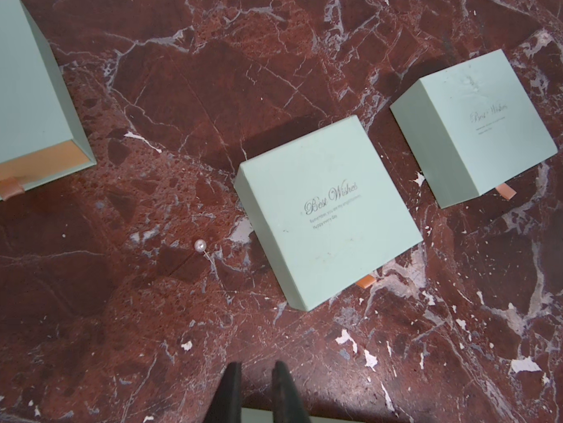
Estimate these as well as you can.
Can you tell how far pixel 433,88 is from the camera?
A. 222 mm
B. 140 mm
Answer:
A. 222 mm
I'm wondering how far pixel 54,350 is from pixel 422,158.
A. 290 mm
B. 1237 mm
C. 470 mm
D. 763 mm
Answer:
A. 290 mm
distance camera pixel 58,93
A. 92 mm
B. 153 mm
C. 55 mm
Answer:
B. 153 mm
